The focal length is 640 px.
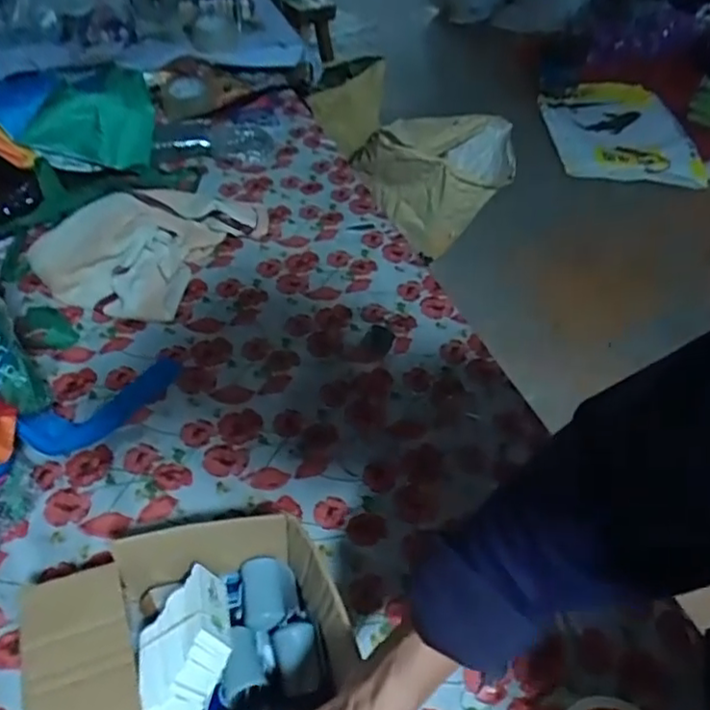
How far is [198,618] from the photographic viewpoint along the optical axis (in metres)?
0.53

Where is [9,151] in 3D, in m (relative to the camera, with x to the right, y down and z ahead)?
(-0.557, -0.327, 1.023)

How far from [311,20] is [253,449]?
1794mm

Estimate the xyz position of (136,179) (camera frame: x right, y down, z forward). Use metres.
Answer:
(-0.377, -0.302, 1.095)

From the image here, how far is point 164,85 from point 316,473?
2.942ft

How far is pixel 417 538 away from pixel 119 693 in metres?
0.31

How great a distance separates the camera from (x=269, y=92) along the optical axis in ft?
4.40

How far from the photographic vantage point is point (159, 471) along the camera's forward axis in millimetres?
720

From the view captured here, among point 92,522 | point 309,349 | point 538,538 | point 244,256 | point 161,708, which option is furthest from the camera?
point 244,256

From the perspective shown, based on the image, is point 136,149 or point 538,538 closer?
point 538,538

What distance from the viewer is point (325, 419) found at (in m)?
0.78

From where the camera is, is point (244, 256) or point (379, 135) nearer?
point (244, 256)

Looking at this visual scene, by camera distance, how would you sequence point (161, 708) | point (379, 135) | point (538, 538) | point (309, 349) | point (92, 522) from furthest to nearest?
point (379, 135)
point (309, 349)
point (92, 522)
point (161, 708)
point (538, 538)

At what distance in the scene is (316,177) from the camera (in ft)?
3.71

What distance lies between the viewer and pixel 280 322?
34.89 inches

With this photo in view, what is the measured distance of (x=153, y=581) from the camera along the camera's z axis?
23.58 inches

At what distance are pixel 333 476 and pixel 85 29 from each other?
45.44 inches

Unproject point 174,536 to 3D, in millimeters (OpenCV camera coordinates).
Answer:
(-162, 162, 570)

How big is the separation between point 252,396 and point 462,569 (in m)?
0.46

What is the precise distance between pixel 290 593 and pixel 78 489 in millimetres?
270

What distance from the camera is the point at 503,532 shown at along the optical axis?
39.0 cm

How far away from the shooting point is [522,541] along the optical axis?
1.264 feet

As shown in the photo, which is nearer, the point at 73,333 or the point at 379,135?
the point at 73,333
